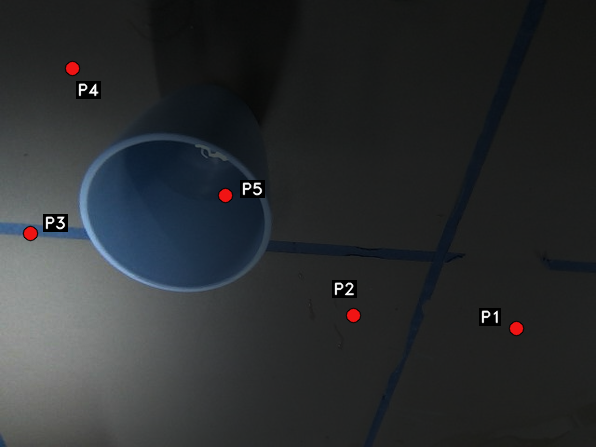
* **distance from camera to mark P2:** 37cm
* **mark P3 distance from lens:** 31cm
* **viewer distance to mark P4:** 25cm
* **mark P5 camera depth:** 26cm
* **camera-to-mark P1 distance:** 38cm
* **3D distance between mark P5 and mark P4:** 11cm
